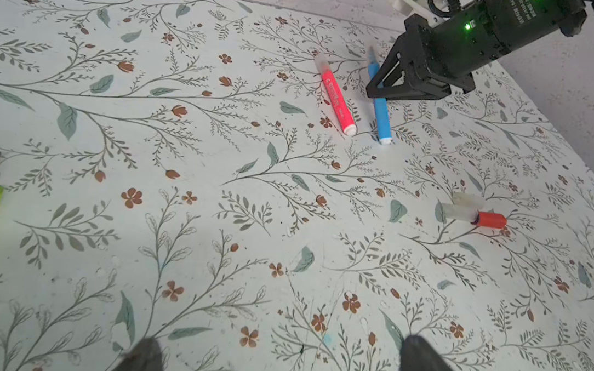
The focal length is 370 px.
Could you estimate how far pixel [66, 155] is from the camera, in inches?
11.6 inches
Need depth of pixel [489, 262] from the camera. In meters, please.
0.412 meters
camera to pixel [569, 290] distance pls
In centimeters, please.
43.7 centimeters
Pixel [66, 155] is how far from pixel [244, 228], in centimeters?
15.5 centimeters
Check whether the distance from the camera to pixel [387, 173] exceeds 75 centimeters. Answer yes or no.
No
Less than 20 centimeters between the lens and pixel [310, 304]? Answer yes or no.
No
